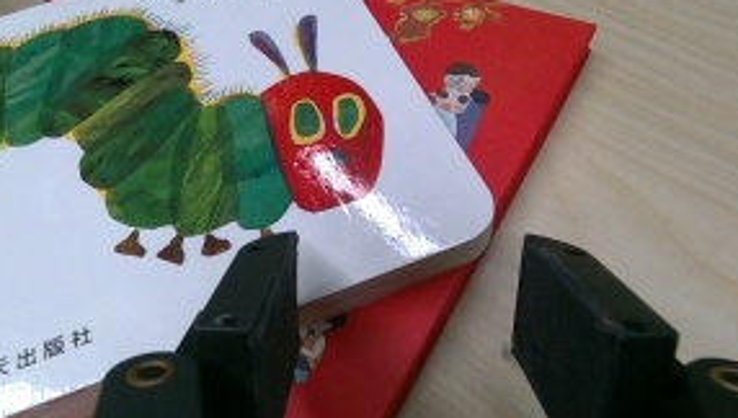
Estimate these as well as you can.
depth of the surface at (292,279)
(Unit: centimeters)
Somewhere near 8.9 centimeters.

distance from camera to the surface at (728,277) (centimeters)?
12.5 centimeters from the camera.

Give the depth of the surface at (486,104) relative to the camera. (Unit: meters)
0.146 meters, roughly.

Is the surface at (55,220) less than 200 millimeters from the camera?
Yes.

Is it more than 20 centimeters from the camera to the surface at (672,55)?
No.

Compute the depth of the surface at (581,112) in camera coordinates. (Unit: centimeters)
Maybe 15.6 centimeters.

